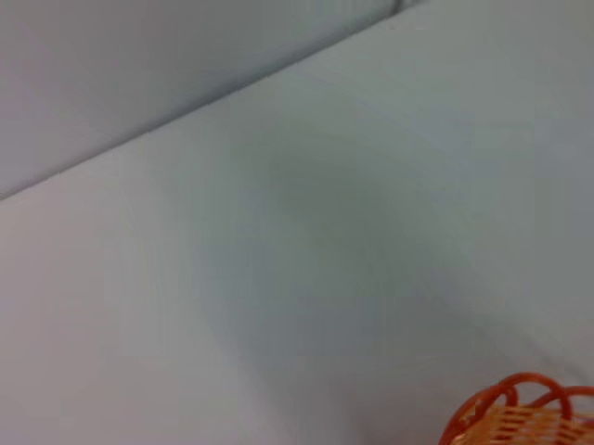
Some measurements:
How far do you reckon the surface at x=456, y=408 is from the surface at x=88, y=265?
18.7 centimeters

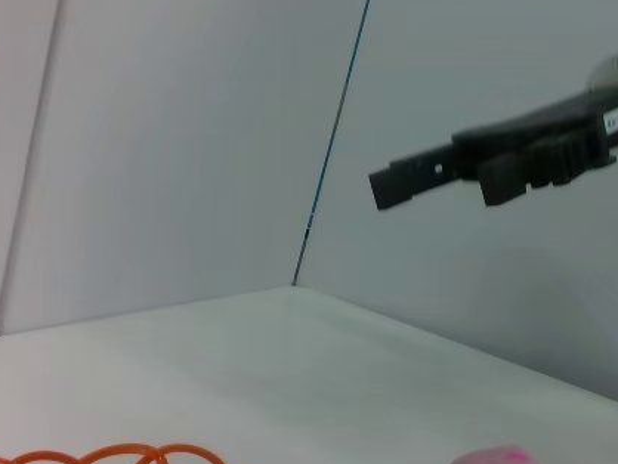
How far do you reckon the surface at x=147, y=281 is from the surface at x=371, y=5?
36.4 centimeters

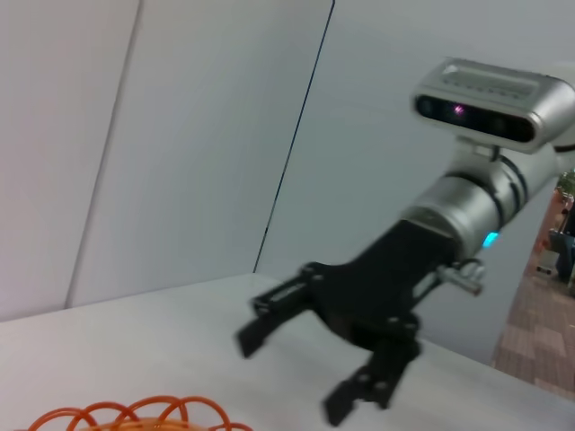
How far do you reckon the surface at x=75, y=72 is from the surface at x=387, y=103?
48.5 centimeters

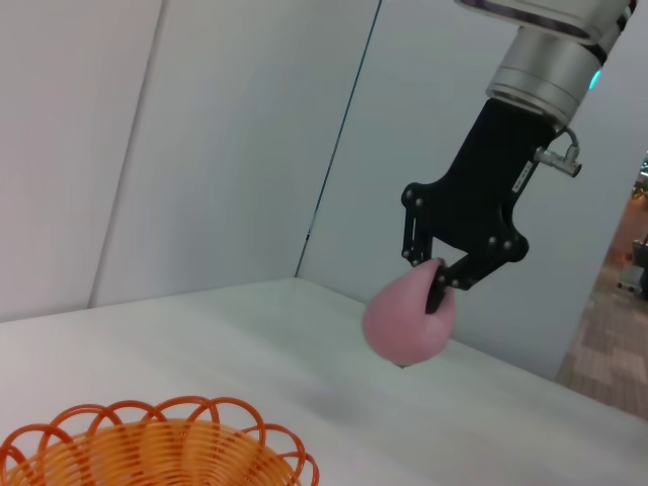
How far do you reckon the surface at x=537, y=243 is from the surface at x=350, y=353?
31.5 centimeters

